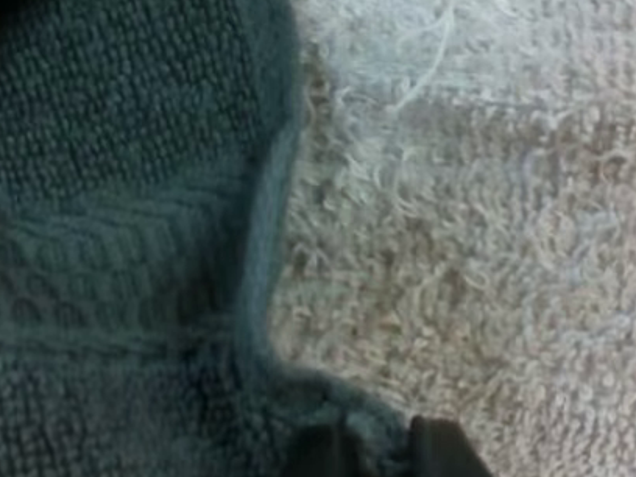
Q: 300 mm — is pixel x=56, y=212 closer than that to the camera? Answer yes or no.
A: Yes
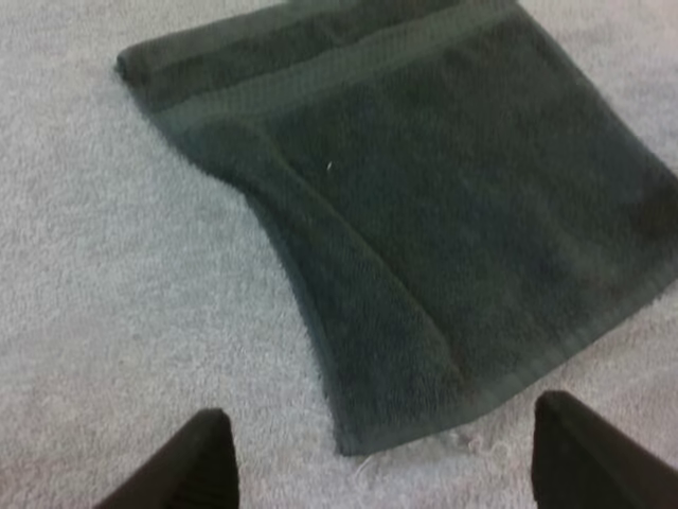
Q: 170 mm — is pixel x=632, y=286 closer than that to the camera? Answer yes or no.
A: No
